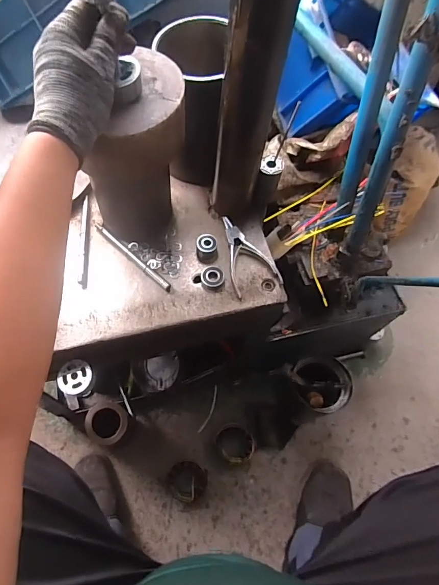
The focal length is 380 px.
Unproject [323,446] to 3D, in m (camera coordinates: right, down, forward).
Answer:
(0.229, 0.361, 0.904)

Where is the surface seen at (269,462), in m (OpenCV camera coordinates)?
(0.103, 0.389, 0.864)

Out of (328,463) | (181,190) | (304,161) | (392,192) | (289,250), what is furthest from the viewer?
(392,192)

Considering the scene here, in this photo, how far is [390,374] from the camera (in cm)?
99.4

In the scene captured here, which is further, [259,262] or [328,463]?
[328,463]

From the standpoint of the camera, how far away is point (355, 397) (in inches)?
37.79

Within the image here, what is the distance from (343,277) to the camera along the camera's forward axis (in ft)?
2.310

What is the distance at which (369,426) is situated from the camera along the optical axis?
92.9cm

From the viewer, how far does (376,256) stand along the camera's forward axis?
28.38 inches

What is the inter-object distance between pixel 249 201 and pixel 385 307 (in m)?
0.369

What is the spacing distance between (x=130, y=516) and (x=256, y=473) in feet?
0.967

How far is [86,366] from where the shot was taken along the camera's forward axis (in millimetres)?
536

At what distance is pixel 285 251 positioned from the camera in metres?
0.709

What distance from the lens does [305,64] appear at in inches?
29.87

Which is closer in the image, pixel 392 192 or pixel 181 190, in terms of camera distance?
pixel 181 190

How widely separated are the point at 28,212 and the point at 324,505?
2.566 ft

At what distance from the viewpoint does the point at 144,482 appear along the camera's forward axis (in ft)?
2.699

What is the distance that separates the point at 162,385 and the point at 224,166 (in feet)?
1.779

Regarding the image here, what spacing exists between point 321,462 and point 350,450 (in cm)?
7.8

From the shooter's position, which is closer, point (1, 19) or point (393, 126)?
point (393, 126)

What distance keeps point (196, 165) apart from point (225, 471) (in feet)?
2.124

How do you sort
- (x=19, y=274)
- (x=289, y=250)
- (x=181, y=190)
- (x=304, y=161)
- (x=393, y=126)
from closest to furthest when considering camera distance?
(x=19, y=274), (x=393, y=126), (x=181, y=190), (x=289, y=250), (x=304, y=161)

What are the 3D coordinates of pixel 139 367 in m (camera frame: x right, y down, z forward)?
(-0.198, 0.186, 0.886)
